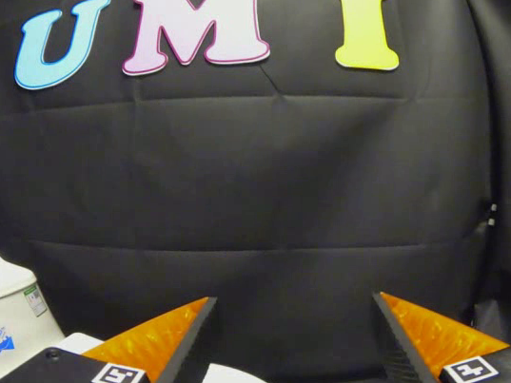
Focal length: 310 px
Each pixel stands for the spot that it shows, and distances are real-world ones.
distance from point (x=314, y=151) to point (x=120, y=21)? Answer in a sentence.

The segment joining point (x=314, y=151) and point (x=120, y=21) has a length of 66.8 cm.

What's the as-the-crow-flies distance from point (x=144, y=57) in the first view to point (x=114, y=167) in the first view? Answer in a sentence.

In the real scene, point (x=144, y=57) in the first view and point (x=114, y=167) in the first view are separated by 31.9 cm, point to point.

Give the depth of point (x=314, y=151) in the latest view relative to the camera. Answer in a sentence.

Measured from the camera, point (x=314, y=151) in the latest view is 68.3 cm away.

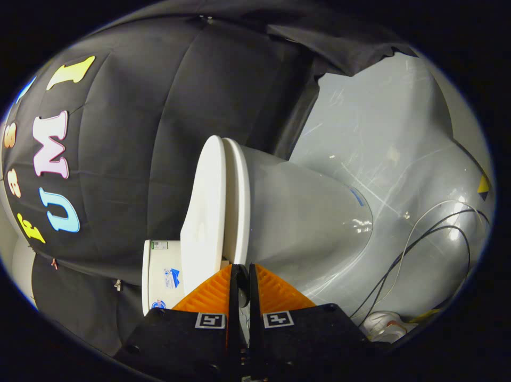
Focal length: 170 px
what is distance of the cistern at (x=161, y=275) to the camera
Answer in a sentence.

From the viewpoint of this photo, the cistern at (x=161, y=275) is 42.7 cm away.

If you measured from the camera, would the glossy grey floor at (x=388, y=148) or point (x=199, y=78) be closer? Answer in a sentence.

Of the glossy grey floor at (x=388, y=148) and point (x=199, y=78), nearest the camera position is the glossy grey floor at (x=388, y=148).

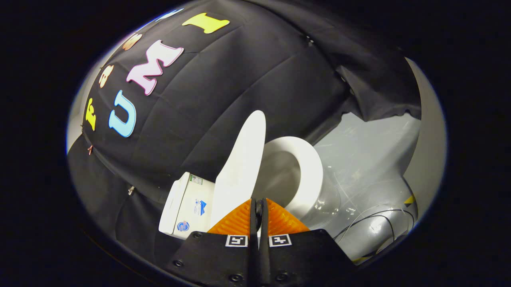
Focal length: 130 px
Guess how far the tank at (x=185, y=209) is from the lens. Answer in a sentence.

Judging by eye, the tank at (x=185, y=209) is 38.6 cm from the camera.

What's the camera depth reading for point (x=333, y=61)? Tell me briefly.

Point (x=333, y=61) appears at a camera distance of 53.7 cm.

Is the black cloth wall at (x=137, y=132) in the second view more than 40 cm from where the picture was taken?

yes

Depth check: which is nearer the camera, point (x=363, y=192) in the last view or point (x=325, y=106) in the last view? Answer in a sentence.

Between point (x=363, y=192) in the last view and point (x=325, y=106) in the last view, the one more in the foreground is point (x=363, y=192) in the last view.

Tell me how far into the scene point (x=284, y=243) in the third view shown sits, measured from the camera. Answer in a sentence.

Point (x=284, y=243) in the third view shown appears at a camera distance of 5.8 cm.

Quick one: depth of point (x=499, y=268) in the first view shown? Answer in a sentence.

The depth of point (x=499, y=268) in the first view shown is 61.6 cm.

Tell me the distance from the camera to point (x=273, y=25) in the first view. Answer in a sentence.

Judging by eye, point (x=273, y=25) in the first view is 66.2 cm from the camera.

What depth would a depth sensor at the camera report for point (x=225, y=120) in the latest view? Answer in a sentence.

Relative to the camera, point (x=225, y=120) in the latest view sits at a depth of 69.5 cm.

